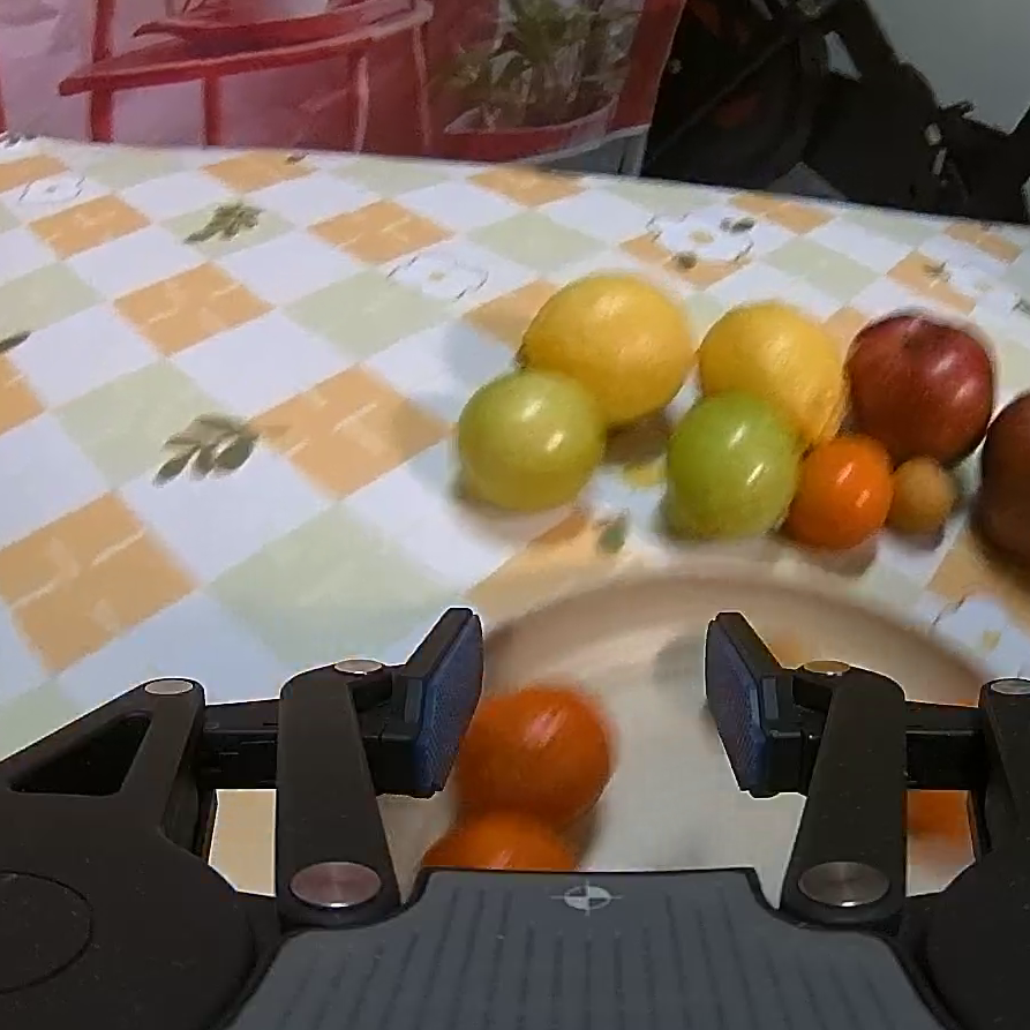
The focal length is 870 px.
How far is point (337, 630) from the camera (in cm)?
23.8
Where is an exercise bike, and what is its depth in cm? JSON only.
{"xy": [751, 97], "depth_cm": 135.4}
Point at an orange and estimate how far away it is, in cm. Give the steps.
Pixel: (847, 476)
Edges: (827, 548), (860, 435)
Apparent span = √((860 − 827)² + (548 − 435)²) = 118 px
Physical span ≈ 4.1 cm
Distance from the camera = focal length × physical span ÷ apparent span = 870 × 4.1 ÷ 118 = 30.2 cm
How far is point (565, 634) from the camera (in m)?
0.23
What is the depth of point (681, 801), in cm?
20.8
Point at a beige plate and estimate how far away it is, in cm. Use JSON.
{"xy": [629, 638], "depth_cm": 23.5}
